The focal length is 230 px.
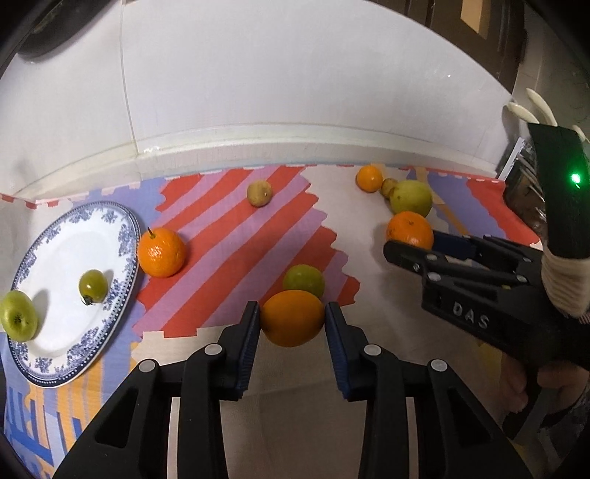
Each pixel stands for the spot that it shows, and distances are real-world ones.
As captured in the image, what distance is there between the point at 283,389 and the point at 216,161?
243 millimetres

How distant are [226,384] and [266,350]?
0.255 ft

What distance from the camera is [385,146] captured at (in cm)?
28.2

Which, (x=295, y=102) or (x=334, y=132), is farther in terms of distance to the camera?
(x=334, y=132)

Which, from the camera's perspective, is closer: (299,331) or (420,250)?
(299,331)

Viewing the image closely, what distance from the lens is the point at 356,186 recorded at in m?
0.272

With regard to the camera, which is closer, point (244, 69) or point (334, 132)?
point (244, 69)

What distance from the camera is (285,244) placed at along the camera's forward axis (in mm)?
199

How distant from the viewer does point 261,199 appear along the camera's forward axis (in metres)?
0.217

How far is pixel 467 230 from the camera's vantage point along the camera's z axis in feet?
0.823

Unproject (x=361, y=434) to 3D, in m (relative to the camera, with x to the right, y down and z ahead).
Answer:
(0.044, 0.117, 0.104)

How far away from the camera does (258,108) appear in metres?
0.221

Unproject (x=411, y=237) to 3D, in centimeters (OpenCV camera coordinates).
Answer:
(9.2, -1.0, 15.8)

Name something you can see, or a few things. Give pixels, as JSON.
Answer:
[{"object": "plate", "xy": [55, 354]}]

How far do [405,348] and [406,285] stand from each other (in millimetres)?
60

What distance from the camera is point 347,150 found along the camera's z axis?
10.80 inches

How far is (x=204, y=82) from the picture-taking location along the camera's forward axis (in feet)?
0.592

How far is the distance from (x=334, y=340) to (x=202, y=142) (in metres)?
0.252
